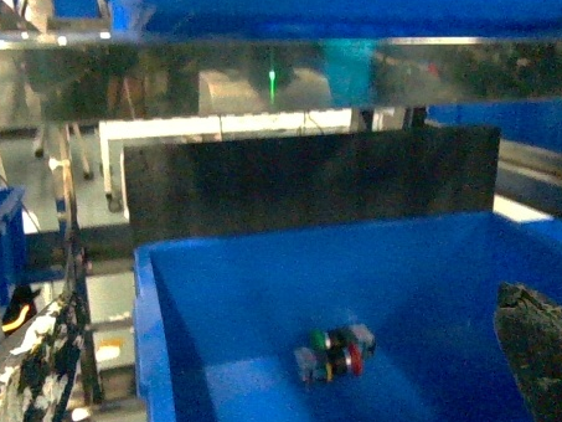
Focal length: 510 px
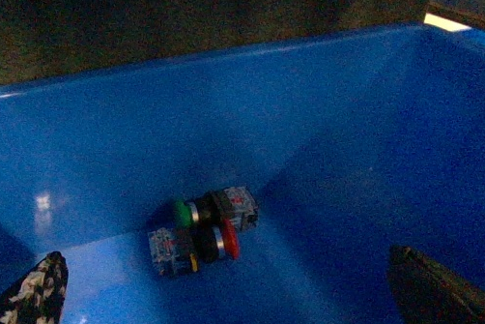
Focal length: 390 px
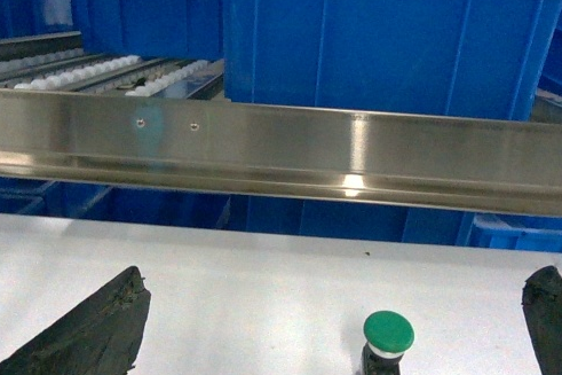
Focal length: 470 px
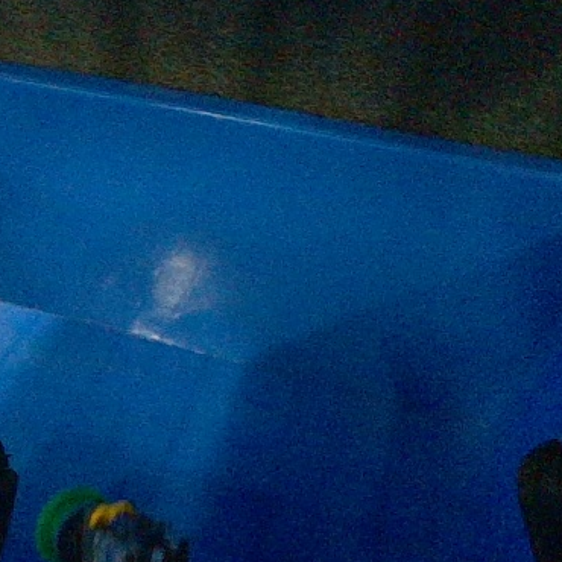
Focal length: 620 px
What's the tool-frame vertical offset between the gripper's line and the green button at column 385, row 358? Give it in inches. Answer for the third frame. 8.2 in down
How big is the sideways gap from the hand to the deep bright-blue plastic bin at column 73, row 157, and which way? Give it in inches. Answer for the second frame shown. 4.1 in to the left
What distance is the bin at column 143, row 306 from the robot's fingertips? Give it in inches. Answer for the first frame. around 13.9 in
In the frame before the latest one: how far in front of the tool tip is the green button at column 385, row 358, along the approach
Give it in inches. around 5.9 in
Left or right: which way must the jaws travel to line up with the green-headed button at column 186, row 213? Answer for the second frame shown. left
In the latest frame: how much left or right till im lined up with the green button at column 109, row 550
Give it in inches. 2.0 in to the left
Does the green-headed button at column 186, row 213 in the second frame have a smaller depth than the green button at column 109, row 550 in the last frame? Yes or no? no
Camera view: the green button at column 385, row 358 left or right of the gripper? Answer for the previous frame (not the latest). right
